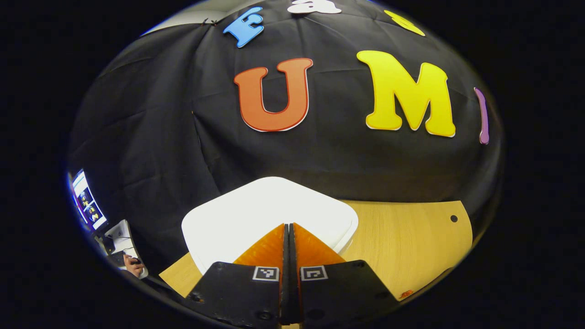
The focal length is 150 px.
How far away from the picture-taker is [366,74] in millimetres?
294

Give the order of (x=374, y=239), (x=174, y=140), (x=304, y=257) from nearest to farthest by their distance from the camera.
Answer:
(x=304, y=257)
(x=374, y=239)
(x=174, y=140)

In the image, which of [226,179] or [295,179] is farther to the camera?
[226,179]

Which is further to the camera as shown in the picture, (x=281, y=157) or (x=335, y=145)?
(x=281, y=157)

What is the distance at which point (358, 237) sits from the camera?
0.367 meters

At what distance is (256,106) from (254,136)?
5.10 inches

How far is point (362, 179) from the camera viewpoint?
17.76 inches

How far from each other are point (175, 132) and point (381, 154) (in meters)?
0.862

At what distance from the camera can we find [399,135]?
331 mm

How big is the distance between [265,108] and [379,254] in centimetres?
64.3

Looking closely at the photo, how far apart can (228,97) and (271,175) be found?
1.371 ft

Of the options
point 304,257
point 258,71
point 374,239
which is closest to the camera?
point 304,257

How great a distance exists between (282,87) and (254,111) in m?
0.145

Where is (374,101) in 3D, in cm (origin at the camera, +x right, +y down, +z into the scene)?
(23.4, -21.2, 32.2)

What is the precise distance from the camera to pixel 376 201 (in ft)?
1.600

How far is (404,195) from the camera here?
0.422m

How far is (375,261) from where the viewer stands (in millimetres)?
267

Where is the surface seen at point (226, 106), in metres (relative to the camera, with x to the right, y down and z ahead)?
(-0.273, -0.294, 0.521)

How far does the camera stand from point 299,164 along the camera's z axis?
0.515 m

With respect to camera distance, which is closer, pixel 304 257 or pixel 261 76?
pixel 304 257

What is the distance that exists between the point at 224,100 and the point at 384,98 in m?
0.592

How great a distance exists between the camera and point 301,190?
0.753 feet

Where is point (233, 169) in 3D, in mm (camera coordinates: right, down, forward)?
(-275, 5, 661)
